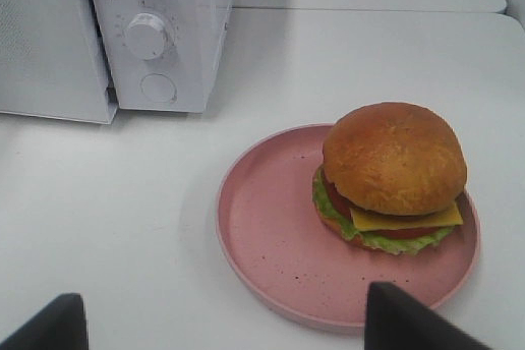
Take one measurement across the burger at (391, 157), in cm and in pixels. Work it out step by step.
Physical size ≈ 11.5 cm
Edges: (383, 250), (396, 103)
Size in the image = √((396 − 383)² + (250 − 103)²) = 148 px
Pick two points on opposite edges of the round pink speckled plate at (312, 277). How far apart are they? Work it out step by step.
Physical size ≈ 20.4 cm
Edges: (224, 179), (453, 293)
Size in the image = √((453 − 224)² + (293 − 179)²) = 256 px
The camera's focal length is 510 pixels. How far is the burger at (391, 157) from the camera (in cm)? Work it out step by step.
Depth = focal length × physical size / size in the image = 510 × 11.5 / 148 = 39.6 cm
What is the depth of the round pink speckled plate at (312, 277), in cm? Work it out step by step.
Depth = focal length × physical size / size in the image = 510 × 20.4 / 256 = 40.6 cm
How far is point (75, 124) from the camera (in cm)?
54.7
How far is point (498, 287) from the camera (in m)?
0.404
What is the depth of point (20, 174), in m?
0.500
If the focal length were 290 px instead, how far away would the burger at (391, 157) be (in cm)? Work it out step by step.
Depth = focal length × physical size / size in the image = 290 × 11.5 / 148 = 22.5 cm
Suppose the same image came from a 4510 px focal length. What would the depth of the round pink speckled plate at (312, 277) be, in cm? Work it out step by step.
Depth = focal length × physical size / size in the image = 4510 × 20.4 / 256 = 359.4 cm
